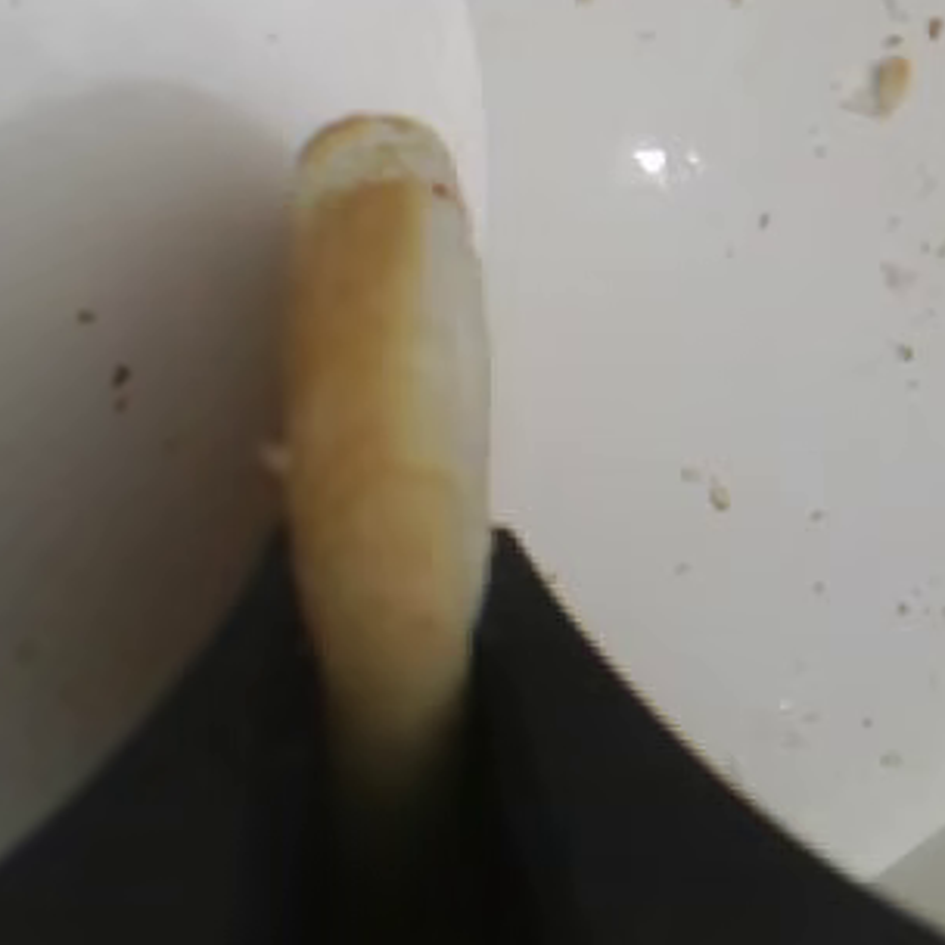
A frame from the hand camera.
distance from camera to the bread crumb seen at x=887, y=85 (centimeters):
20.2
